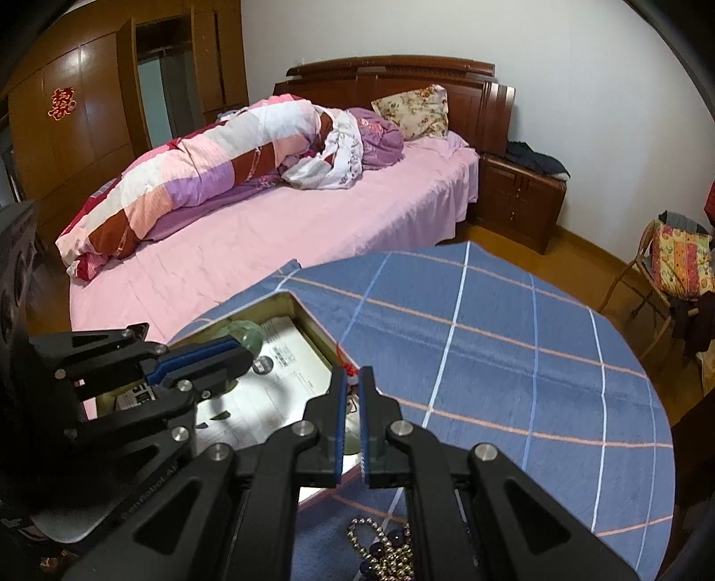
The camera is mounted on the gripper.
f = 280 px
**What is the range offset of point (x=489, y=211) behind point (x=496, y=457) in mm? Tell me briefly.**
1327 mm, approximately.

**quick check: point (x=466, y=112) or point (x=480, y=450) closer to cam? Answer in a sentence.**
It looks like point (x=480, y=450) is nearer.

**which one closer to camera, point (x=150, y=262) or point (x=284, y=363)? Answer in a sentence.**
Point (x=284, y=363) is closest.

